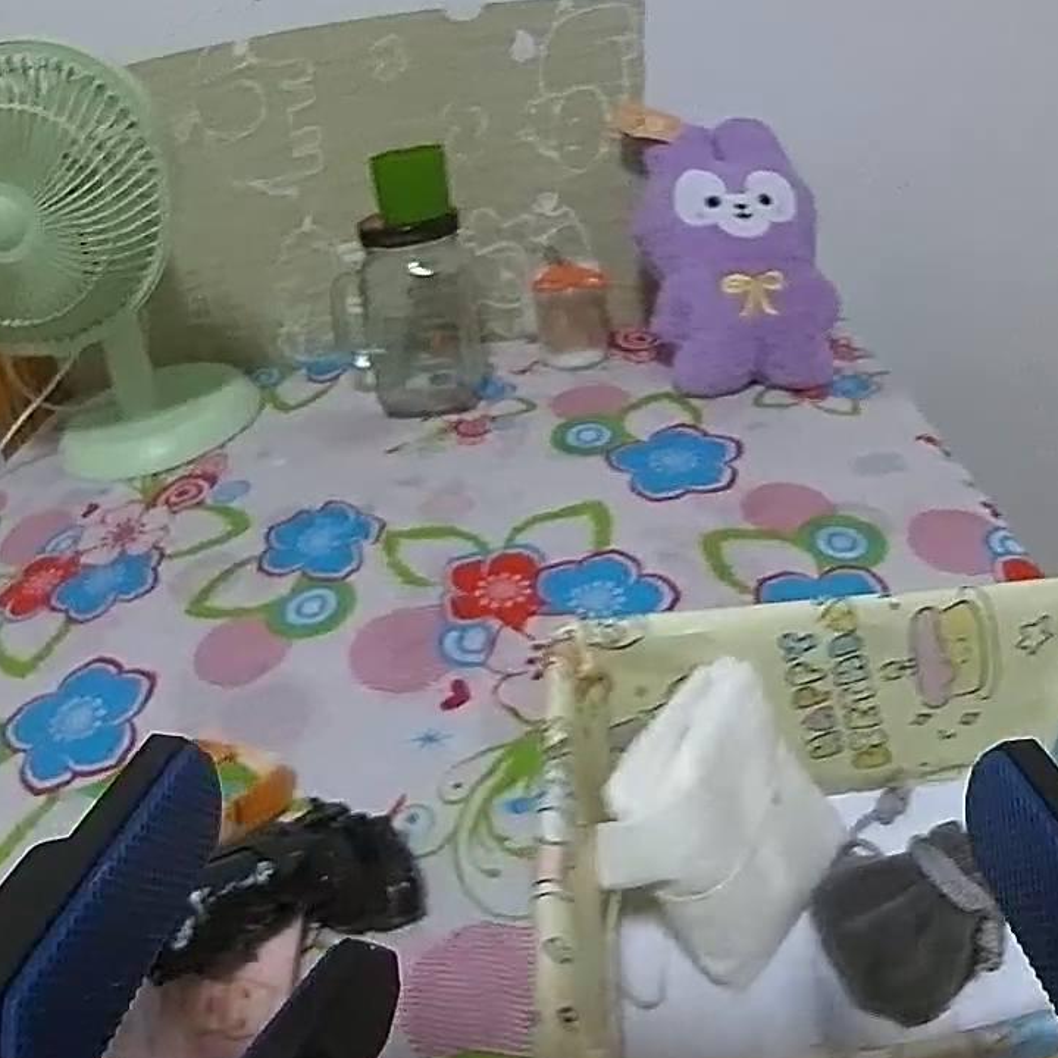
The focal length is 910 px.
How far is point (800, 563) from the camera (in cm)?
45.8
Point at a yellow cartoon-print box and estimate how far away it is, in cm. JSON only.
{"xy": [888, 685], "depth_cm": 28.3}
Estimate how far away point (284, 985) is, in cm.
25.6
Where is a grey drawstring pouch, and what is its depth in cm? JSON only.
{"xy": [911, 923], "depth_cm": 23.0}
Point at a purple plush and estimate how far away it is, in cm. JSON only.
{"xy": [725, 221], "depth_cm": 61.7}
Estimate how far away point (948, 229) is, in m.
0.731
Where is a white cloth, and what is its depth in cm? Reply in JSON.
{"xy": [684, 1023], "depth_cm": 24.3}
